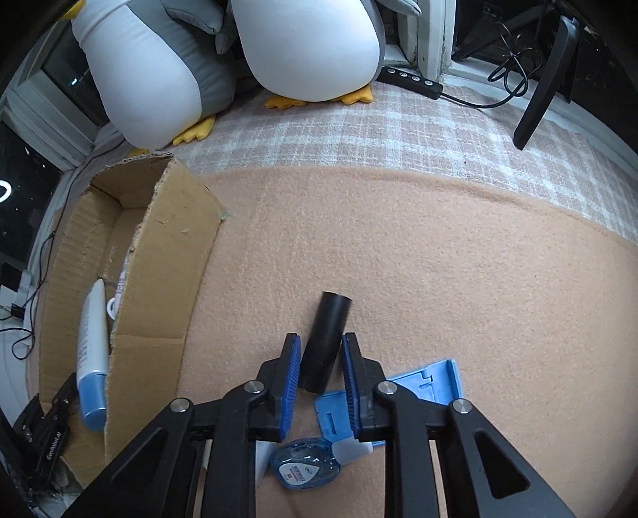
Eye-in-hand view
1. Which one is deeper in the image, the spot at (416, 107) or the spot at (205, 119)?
the spot at (205, 119)
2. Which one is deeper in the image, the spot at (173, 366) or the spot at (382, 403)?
the spot at (173, 366)
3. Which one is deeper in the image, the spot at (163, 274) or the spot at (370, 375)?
the spot at (163, 274)
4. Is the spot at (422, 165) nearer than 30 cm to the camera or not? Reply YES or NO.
YES
